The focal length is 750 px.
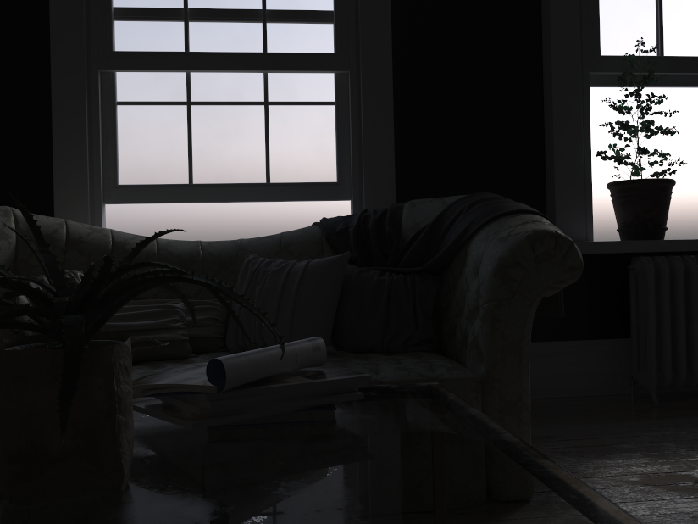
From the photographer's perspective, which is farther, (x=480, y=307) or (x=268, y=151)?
(x=268, y=151)

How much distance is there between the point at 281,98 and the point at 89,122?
1052 mm

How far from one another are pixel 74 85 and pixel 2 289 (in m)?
1.40

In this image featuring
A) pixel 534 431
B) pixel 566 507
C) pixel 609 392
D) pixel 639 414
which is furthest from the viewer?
pixel 609 392

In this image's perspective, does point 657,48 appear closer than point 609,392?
Yes

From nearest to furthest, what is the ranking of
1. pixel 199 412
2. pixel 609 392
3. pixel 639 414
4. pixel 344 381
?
pixel 199 412 < pixel 344 381 < pixel 639 414 < pixel 609 392

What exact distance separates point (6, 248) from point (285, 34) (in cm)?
189

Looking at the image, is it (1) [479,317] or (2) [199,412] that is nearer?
(2) [199,412]

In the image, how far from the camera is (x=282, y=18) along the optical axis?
418 cm

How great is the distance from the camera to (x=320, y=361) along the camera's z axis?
1.45 meters

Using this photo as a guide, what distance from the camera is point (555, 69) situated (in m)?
4.31

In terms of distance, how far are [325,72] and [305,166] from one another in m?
0.54

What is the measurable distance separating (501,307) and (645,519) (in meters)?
0.82

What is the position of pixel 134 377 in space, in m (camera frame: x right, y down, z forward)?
(-0.77, 0.42, 2.71)

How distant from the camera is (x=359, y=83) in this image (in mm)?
4225

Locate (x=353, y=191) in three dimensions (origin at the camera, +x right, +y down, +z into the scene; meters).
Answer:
(0.03, -0.40, 4.21)

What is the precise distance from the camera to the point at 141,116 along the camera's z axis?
4.14 meters

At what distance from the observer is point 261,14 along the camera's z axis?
13.7 feet

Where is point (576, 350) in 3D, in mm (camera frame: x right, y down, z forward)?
(1350, 525, 4462)

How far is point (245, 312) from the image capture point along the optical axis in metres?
3.28

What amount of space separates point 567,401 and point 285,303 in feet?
6.54

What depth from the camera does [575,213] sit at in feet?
14.2

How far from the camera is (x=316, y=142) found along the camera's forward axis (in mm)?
4259
